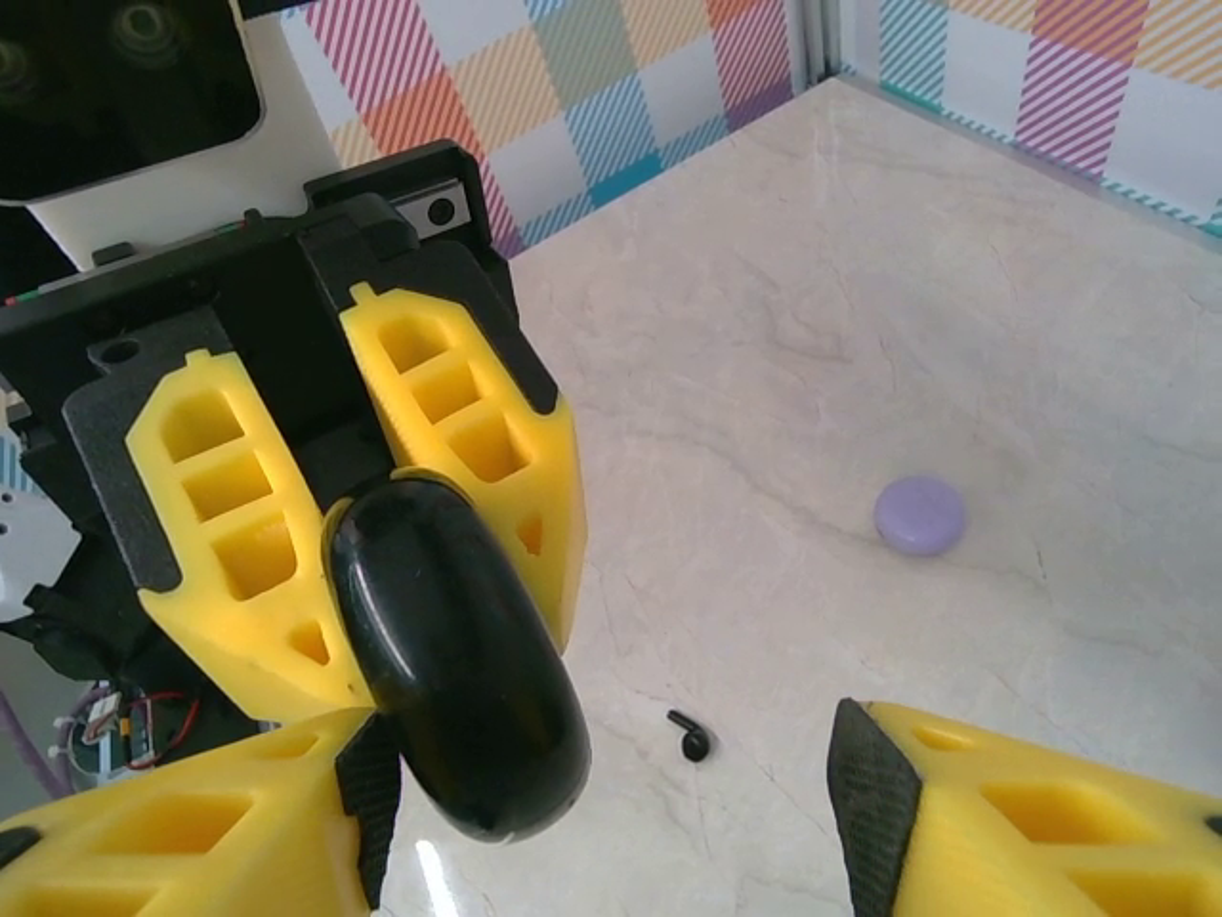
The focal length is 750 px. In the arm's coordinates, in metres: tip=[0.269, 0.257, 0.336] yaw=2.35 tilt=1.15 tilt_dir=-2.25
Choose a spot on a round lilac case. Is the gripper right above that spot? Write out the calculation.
Round lilac case: pixel (921, 512)
Going straight down, the gripper lands at: (614, 744)
Offset right in the picture ≈ 0.112 m
Offset up in the picture ≈ 0.222 m
Picture right, in the arm's axes = (cos(yaw), sin(yaw)) = (cos(2.35), sin(2.35)) = (-0.703, 0.711)
Picture up, in the arm's axes = (-sin(yaw), cos(yaw)) = (-0.711, -0.703)
Move = offset right × picture right + offset up × picture up = 0.112 × (-0.703, 0.711) + 0.222 × (-0.711, -0.703) = (-0.237, -0.076) m
New position = tip + move = (0.269, 0.257) + (-0.237, -0.076) = (0.032, 0.181) m
Distance to move = √((-0.237)² + (-0.076)²) = 0.249 m
Lined up (within 0.02 m)? 0.249 ≥ 0.02, so no
